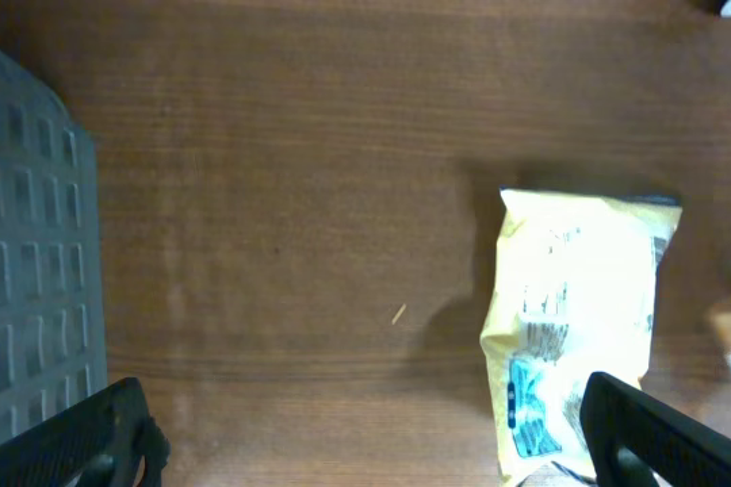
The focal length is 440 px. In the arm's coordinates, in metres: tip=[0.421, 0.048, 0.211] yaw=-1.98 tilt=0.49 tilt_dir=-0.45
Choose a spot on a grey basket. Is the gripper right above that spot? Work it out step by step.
Grey basket: pixel (19, 330)
Where the gripper would land: (360, 301)
Gap right in the picture ≈ -0.170 m
Gap up in the picture ≈ -0.007 m
Picture right, in the arm's axes = (cos(yaw), sin(yaw)) = (cos(-1.98), sin(-1.98)) = (-0.398, -0.917)
Picture up, in the arm's axes = (-sin(yaw), cos(yaw)) = (0.917, -0.398)
Move = gap right * picture right + gap up * picture up = -0.170 * (-0.398, -0.917) + (-0.007) * (0.917, -0.398) = (0.061, 0.159) m
Target = tip + move = (0.421, 0.048) + (0.061, 0.159) = (0.482, 0.207) m
Distance to move = sqrt(0.061^2 + 0.159^2) = 0.170 m
Lined up (within 0.02 m)? 0.170 >= 0.02, so no
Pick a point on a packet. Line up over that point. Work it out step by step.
Packet: pixel (581, 244)
Where the gripper would land: (360, 301)
Gap right in the picture ≈ 0.147 m
Gap up in the picture ≈ 0.042 m
Picture right, in the arm's axes = (cos(yaw), sin(yaw)) = (cos(-1.98), sin(-1.98)) = (-0.398, -0.917)
Picture up, in the arm's axes = (-sin(yaw), cos(yaw)) = (0.917, -0.398)
Move = gap right * picture right + gap up * picture up = 0.147 * (-0.398, -0.917) + 0.042 * (0.917, -0.398) = (-0.020, -0.152) m
Target = tip + move = (0.421, 0.048) + (-0.020, -0.152) = (0.401, -0.104) m
Distance to move = sqrt((-0.020)^2 + (-0.152)^2) = 0.153 m
Lined up to begin with (within 0.02 m)? 0.153 >= 0.02, so no
